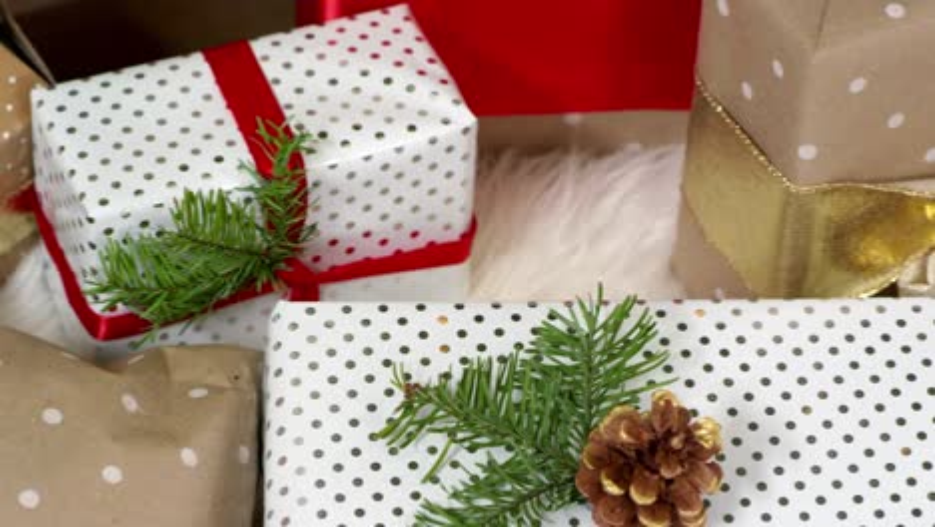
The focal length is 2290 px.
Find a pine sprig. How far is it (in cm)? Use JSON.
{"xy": [210, 242], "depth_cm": 115.8}
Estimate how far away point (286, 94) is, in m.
1.22
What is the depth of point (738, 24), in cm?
118.0
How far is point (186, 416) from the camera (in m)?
1.12
